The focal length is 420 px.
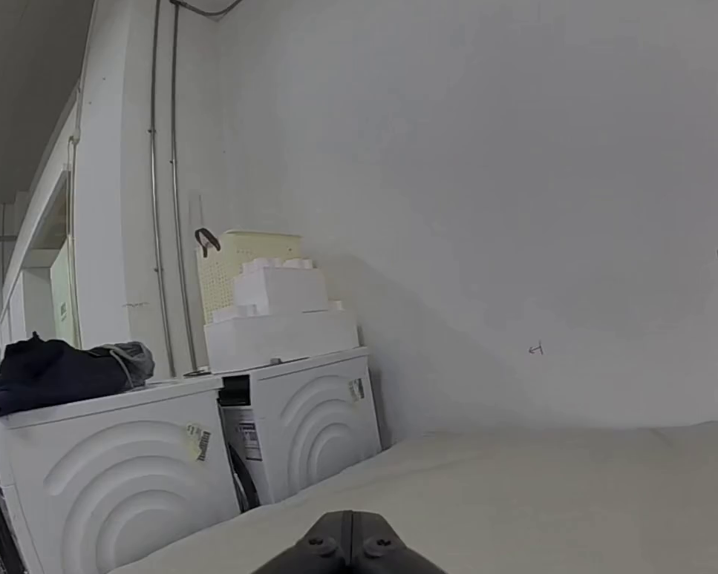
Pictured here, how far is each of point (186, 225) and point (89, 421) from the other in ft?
4.880

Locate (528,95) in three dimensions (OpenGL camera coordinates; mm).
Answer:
(575, 670, -1289)

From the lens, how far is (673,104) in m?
0.994

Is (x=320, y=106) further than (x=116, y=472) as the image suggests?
Yes

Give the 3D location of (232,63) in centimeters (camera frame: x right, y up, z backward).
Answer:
(-75.7, 138.8, -229.4)

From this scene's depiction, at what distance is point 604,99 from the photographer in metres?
1.132

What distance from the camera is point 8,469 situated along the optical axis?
0.556 metres

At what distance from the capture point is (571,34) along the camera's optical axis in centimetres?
117.5

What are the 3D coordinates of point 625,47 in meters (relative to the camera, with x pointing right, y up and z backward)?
(0.865, 0.811, -1.069)

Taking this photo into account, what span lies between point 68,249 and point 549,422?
9.394 feet

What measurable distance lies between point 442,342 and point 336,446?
528mm

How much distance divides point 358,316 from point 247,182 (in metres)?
1.010

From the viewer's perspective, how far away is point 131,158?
73.32 inches

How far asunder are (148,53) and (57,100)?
122.97 inches

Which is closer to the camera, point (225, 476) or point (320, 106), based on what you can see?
point (225, 476)

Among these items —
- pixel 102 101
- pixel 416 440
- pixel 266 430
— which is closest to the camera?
pixel 266 430

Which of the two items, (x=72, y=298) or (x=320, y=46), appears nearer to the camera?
(x=320, y=46)

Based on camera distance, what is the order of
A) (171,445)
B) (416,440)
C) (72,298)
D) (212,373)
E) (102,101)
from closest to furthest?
(171,445)
(212,373)
(416,440)
(102,101)
(72,298)

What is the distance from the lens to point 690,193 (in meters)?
0.985

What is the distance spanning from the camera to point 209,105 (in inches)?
89.63

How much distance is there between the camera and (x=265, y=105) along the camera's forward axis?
2.090 m

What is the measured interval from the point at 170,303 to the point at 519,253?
1538mm

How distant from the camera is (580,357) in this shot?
1.194 m
